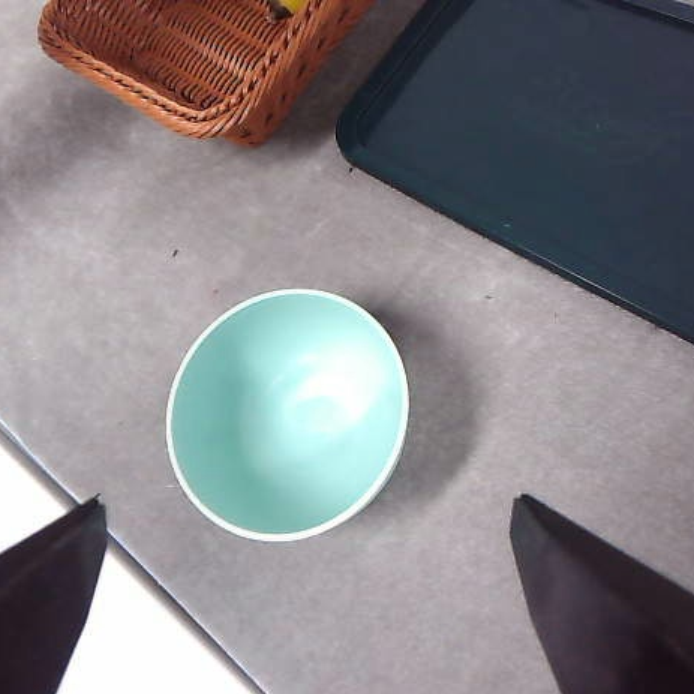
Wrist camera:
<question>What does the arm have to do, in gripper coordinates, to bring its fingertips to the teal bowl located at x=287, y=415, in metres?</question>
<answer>Using the gripper's own axes, the move from the fingertips to the teal bowl located at x=287, y=415 is 0.012 metres to the left, 0.088 metres down and 0.222 metres forward.</answer>
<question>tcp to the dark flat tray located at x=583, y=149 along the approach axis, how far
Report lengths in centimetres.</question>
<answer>Around 27.1 centimetres to go.</answer>
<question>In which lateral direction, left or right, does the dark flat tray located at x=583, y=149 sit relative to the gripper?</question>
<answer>Should be right.</answer>
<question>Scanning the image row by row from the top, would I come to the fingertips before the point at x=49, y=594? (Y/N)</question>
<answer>Y.</answer>
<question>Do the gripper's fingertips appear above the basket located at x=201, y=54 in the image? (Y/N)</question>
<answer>N.</answer>
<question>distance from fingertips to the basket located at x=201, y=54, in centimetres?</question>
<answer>Looks like 42.1 centimetres.</answer>
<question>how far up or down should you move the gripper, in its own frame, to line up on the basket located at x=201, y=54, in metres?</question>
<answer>The gripper's vertical error to the basket located at x=201, y=54, expressed in its own frame, is 0.098 metres up.</answer>
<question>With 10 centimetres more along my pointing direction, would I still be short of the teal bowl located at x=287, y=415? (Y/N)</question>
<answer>Y.</answer>
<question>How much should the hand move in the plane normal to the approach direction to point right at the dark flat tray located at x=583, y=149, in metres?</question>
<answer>The gripper should go 0.145 metres to the right and 0.045 metres up.</answer>
